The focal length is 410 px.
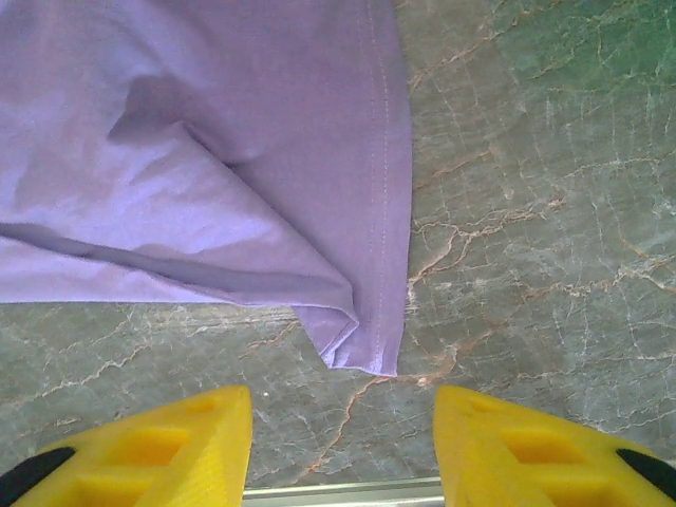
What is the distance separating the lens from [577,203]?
21.3 centimetres

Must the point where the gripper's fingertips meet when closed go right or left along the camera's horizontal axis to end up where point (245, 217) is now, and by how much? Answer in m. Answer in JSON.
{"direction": "left", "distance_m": 0.049}

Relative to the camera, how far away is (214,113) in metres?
0.20

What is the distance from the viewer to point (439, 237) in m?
0.22

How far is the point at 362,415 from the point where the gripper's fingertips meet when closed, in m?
0.18

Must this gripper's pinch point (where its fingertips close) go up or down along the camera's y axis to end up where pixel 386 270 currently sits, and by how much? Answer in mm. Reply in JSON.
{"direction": "up", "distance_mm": 24}

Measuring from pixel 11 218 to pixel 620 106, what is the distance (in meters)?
0.32

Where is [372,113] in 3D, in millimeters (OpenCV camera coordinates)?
(15, -67, 203)

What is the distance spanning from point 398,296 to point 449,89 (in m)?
0.11

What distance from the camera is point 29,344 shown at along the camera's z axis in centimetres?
25.1

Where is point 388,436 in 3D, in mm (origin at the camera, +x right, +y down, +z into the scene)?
(29, 119, 263)

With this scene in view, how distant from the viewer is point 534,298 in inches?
9.05

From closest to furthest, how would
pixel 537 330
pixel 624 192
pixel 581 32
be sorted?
pixel 581 32 < pixel 624 192 < pixel 537 330

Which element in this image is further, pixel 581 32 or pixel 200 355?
pixel 200 355

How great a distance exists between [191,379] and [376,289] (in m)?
0.13

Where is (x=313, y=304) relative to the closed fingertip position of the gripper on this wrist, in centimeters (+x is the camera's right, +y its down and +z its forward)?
(-1.6, -0.6, 12.4)

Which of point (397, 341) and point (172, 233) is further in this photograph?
point (397, 341)

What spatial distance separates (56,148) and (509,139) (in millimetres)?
214

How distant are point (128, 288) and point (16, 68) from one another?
0.12 meters

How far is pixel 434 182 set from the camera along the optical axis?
21.2 cm

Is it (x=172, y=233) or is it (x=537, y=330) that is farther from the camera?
(x=537, y=330)

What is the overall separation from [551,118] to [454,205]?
62 millimetres

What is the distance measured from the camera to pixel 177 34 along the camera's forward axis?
0.20 metres

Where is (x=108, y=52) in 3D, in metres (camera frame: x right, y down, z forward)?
(-0.111, -0.094, 0.194)

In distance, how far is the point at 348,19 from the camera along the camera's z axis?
19.0 cm

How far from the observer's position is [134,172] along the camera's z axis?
7.31 inches

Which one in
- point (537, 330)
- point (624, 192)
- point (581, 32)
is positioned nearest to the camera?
point (581, 32)
